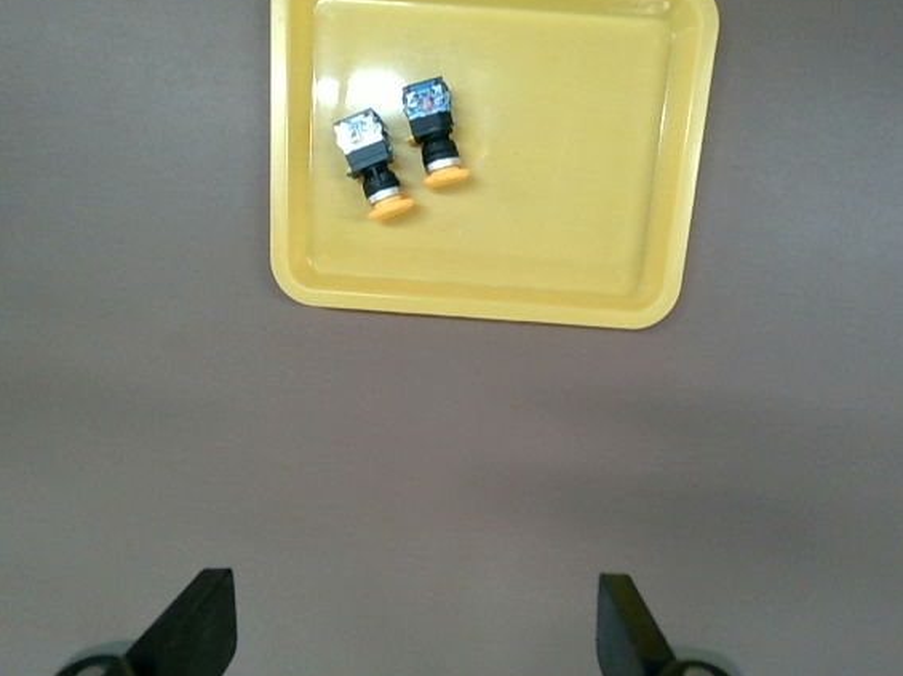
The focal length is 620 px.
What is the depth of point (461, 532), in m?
0.58
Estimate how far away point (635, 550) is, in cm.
57.5
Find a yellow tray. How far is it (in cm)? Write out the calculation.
Pixel: (619, 186)
Edges: (270, 152), (700, 152)
Size in pixels = 700 - 270 = 430 px
Physical size ≈ 33.7 cm
Depth = focal length × physical size / size in pixels = 620 × 33.7 / 430 = 48.6 cm
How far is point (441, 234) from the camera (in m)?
0.52
